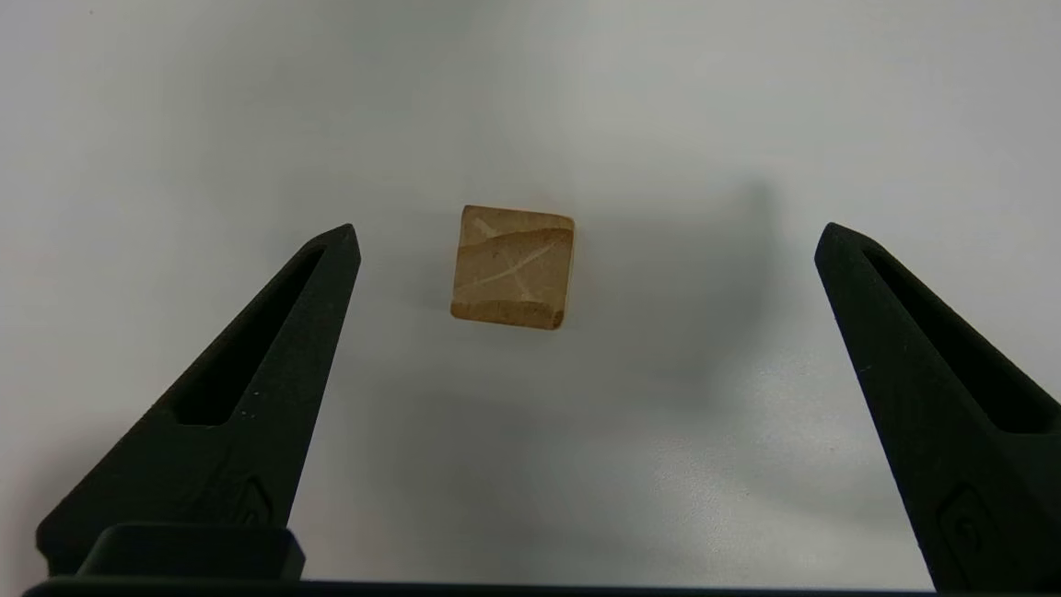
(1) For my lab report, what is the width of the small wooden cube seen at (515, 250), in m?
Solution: Close to 0.024 metres.
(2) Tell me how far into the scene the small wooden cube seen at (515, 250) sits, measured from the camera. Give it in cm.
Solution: The depth is 12.7 centimetres.
